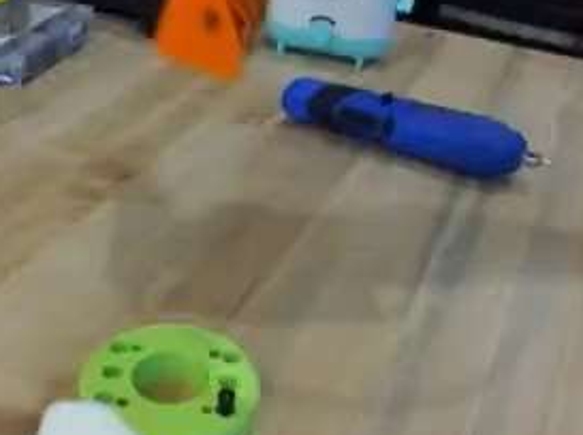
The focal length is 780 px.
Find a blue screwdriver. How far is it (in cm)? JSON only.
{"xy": [453, 139], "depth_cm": 60.5}
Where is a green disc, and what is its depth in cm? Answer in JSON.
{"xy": [163, 374], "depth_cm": 40.2}
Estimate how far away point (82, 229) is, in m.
0.52
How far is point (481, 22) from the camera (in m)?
1.71
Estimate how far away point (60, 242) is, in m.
0.50
